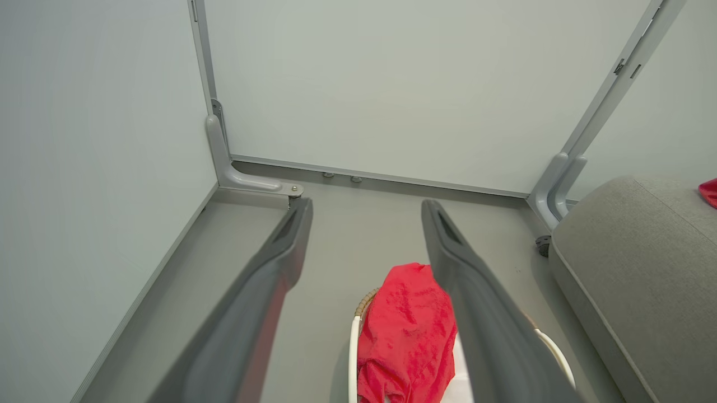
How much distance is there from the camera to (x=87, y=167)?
1.006 ft

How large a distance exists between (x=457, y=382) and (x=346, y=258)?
330 millimetres

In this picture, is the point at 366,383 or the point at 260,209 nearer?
the point at 366,383

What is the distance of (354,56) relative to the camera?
61.7 cm

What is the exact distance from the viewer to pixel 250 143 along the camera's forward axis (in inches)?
29.61

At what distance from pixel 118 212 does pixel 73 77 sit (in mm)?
181

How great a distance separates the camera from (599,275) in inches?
20.04

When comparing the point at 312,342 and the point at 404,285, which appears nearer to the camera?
the point at 404,285

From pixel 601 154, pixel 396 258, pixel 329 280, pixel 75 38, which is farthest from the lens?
pixel 601 154

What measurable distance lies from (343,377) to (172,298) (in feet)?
1.187

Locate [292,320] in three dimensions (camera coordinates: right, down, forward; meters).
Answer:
(-0.128, 0.248, 0.526)

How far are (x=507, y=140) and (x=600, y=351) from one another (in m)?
0.517

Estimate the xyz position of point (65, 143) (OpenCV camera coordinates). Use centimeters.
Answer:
(-31.3, -5.3, 27.5)

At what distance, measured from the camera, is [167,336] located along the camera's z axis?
1.537 feet

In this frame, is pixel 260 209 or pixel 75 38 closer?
pixel 75 38

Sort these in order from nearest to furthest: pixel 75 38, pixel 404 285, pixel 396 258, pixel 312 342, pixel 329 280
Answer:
pixel 75 38 < pixel 404 285 < pixel 312 342 < pixel 329 280 < pixel 396 258

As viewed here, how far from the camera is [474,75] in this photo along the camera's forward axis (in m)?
0.643

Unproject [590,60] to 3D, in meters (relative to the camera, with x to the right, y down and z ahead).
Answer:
(0.547, -0.314, 0.619)

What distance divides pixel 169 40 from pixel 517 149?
83.3 cm

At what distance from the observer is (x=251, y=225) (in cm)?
69.2

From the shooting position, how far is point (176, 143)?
48.2cm

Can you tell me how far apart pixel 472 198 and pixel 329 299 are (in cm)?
60.6

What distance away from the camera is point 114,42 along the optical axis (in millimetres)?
317
